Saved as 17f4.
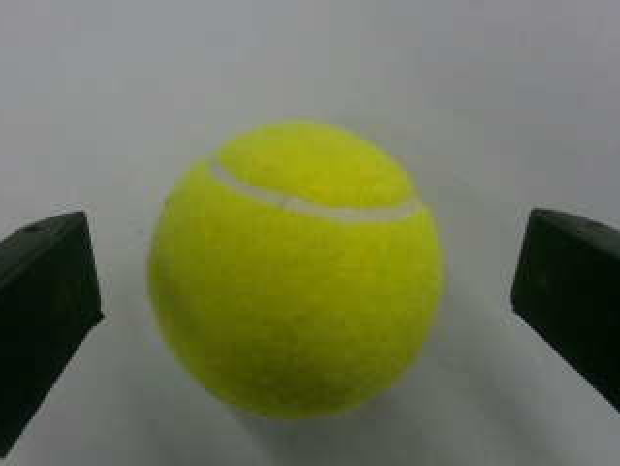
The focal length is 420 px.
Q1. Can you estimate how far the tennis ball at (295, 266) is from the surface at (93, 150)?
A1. 10.7 cm

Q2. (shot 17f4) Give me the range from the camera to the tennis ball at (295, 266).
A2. 7.1 cm

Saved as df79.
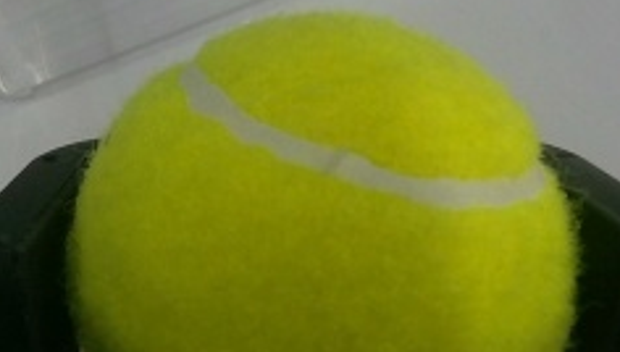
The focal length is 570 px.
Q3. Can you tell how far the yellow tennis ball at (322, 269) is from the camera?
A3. 6.2 cm

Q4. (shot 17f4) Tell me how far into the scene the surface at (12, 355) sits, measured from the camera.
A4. 6.0 cm

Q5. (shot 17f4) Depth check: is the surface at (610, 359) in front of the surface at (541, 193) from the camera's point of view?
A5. yes

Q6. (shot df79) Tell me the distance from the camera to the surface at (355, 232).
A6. 6.4 cm

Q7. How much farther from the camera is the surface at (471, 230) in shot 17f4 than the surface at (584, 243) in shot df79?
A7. 5.1 cm

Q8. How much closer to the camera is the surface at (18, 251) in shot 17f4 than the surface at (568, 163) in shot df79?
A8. 2.9 cm

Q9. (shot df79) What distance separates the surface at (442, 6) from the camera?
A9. 21.9 cm

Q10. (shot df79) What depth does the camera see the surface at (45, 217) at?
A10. 7.5 cm

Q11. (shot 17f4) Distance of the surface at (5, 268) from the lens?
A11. 6.2 cm

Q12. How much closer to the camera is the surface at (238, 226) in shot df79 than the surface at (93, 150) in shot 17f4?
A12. 7.8 cm

